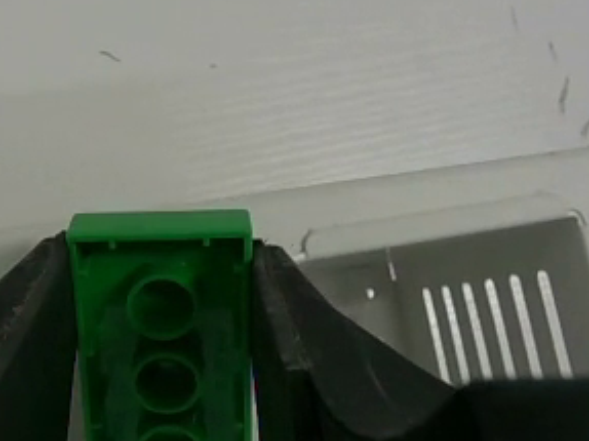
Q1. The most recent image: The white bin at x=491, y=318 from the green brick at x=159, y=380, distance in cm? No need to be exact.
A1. 13 cm

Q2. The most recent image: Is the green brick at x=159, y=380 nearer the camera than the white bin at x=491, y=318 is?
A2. yep

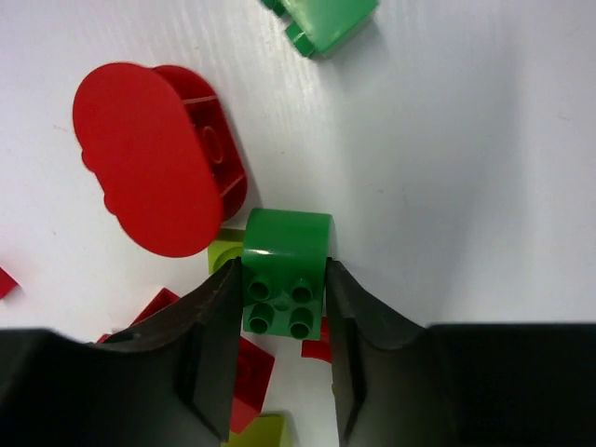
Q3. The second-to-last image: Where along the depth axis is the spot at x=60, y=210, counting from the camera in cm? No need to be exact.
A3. 29 cm

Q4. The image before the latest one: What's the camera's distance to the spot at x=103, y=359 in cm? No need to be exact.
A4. 15 cm

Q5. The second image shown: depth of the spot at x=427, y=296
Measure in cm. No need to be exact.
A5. 15 cm

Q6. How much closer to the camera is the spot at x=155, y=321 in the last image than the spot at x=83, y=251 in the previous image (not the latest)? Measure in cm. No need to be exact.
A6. 5 cm

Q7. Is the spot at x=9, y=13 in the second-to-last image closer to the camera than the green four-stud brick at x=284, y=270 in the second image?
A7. nope

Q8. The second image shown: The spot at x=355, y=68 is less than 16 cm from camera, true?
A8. yep

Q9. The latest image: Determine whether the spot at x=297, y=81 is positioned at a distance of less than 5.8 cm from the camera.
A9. nope

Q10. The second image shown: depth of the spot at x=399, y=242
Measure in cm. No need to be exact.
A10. 15 cm

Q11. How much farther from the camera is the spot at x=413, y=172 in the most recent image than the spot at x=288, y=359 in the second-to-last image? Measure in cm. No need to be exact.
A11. 4 cm

